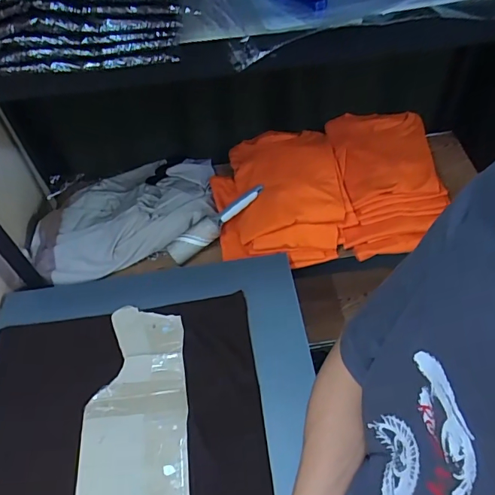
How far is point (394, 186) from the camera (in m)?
0.828
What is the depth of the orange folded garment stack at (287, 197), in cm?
87.5
